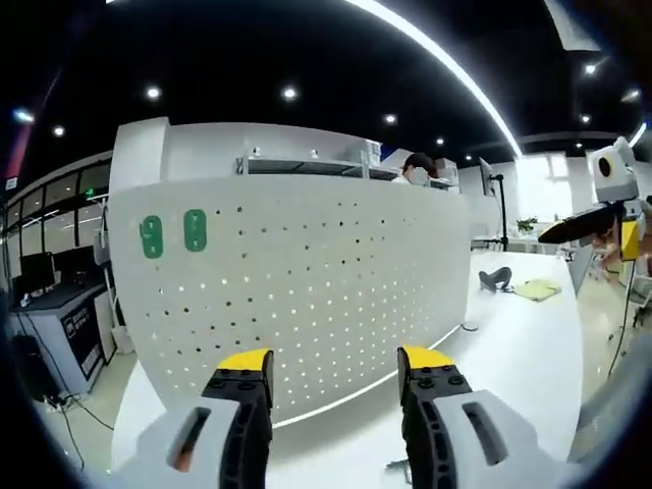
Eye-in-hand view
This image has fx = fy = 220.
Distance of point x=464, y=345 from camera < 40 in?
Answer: Yes.
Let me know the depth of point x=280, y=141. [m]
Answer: Approx. 2.648 m.
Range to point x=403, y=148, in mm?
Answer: Approx. 4053 mm.
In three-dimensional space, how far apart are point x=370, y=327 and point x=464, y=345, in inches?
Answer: Approx. 11.8 in.
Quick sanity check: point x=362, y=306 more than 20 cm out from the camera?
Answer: Yes.
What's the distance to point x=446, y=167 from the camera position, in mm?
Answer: Approx. 4273 mm.
